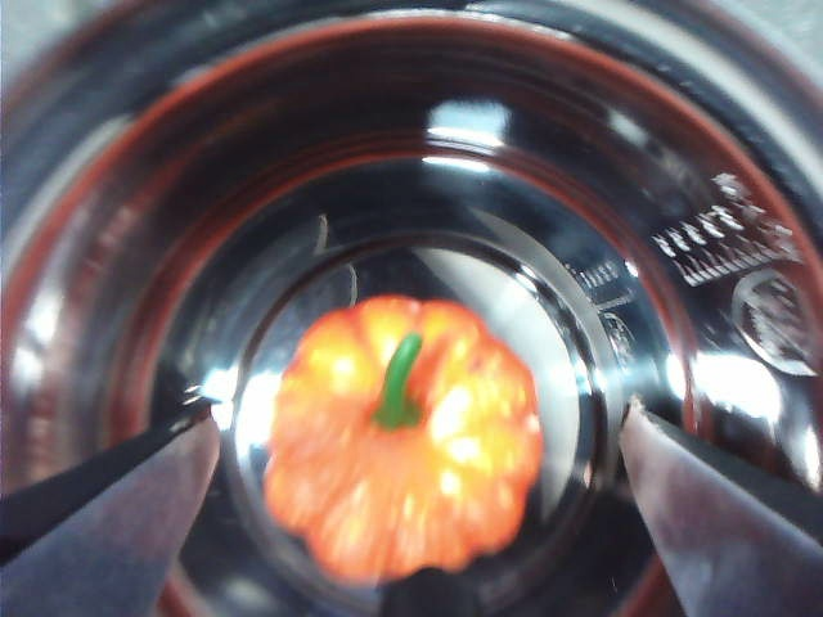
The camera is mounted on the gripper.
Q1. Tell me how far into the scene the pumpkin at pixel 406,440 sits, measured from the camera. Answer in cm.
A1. about 15 cm

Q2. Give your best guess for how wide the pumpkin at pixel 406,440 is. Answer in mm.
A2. about 69 mm

